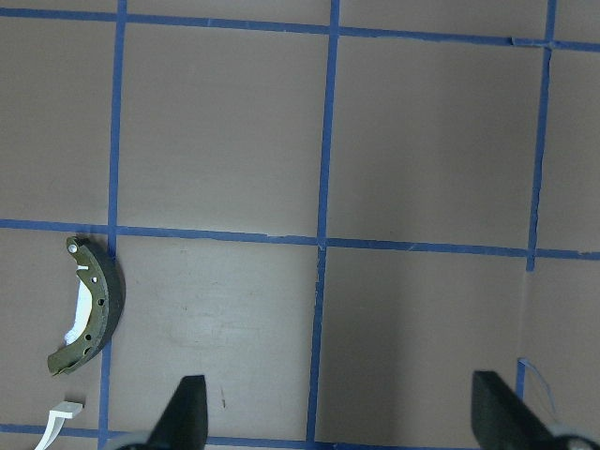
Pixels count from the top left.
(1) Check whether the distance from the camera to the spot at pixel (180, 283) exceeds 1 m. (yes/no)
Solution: No.
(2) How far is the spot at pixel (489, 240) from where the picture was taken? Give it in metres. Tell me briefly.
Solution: Depth: 0.499 m.
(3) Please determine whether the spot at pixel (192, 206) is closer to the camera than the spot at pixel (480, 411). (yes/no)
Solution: No.
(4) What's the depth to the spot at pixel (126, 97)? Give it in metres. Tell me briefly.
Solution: 0.488 m from the camera.
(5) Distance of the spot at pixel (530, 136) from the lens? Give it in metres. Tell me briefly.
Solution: The camera is 0.494 m from the spot at pixel (530, 136).
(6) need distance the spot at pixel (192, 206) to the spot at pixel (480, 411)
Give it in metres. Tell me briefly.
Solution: My estimate is 0.408 m.
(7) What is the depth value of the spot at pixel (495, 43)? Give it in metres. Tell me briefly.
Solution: Close to 0.489 m.
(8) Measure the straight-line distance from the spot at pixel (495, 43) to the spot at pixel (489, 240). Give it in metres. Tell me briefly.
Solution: Looks like 0.223 m.
